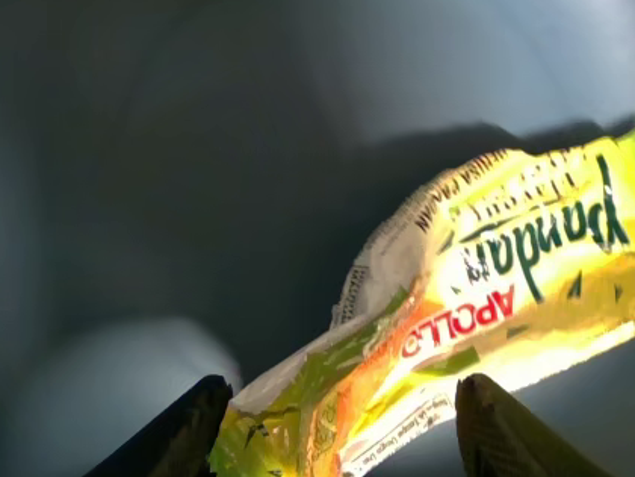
farther item, the surface at (410, 374) vs the surface at (495, 400) = surface at (410, 374)
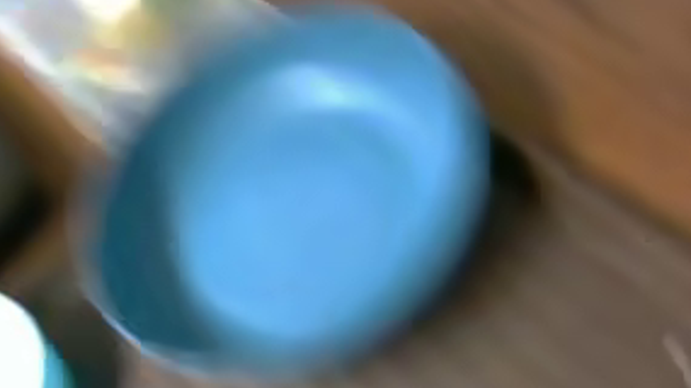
farther item, the surface at (675, 272) vs the surface at (83, 338) = surface at (83, 338)
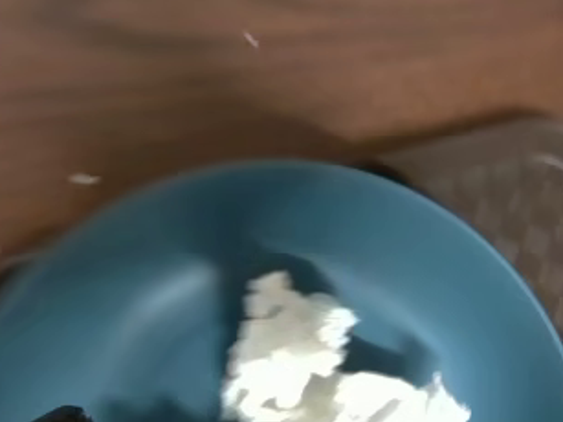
farther item, the surface at (77, 92) vs the surface at (253, 411) = surface at (77, 92)
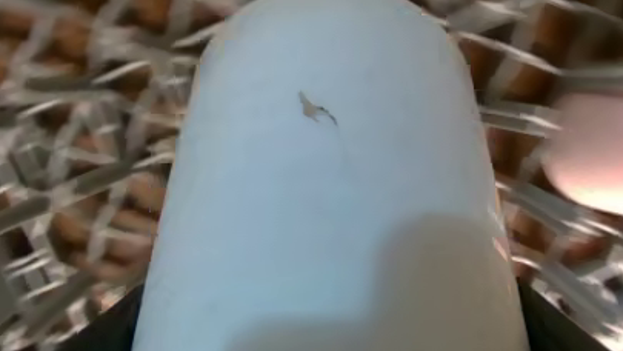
farther item, the surface at (66, 53) vs the surface at (262, 245) = surface at (66, 53)
